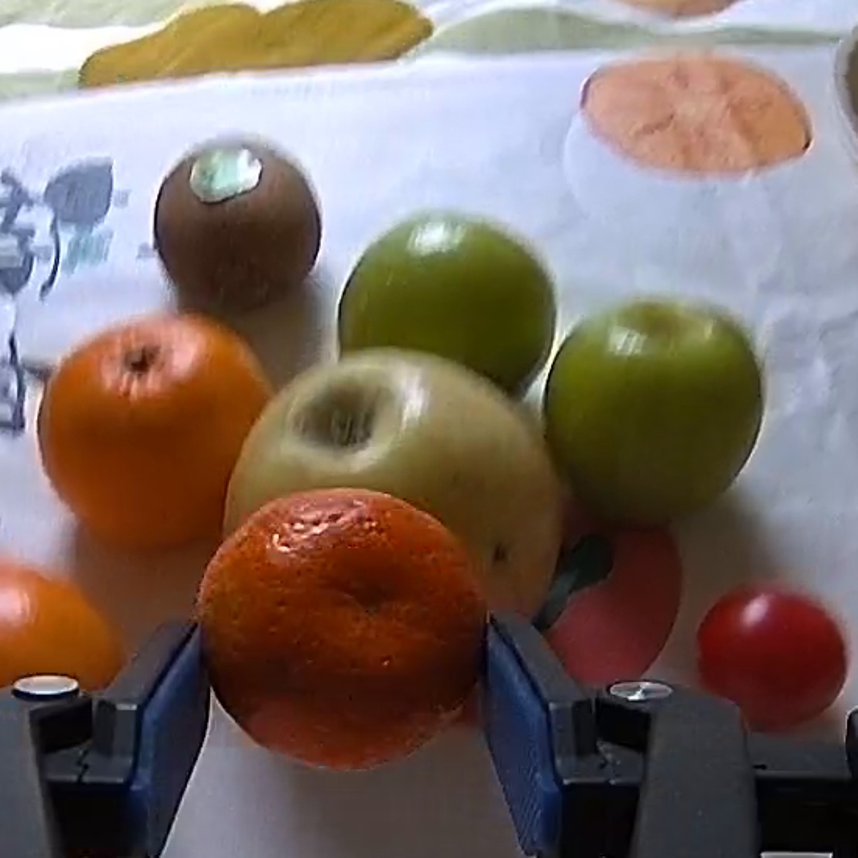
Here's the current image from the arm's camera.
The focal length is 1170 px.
A guess about which side of the tomato @ column 771, row 654 the kiwi is on turned out correct. Which side was guessed, right or left?
left
In a camera frame with z pointing forward, is the z-offset from the tomato @ column 771, row 654 to the small mandarin @ column 343, row 628 positive or negative?
negative
Tap the tomato @ column 771, row 654 on its side farthest from the kiwi. Does it scoot left or right as the camera sees it?
left
Rotating the picture 90 degrees counterclockwise, which would sit farther right, the kiwi or the small mandarin @ column 343, row 628?
the small mandarin
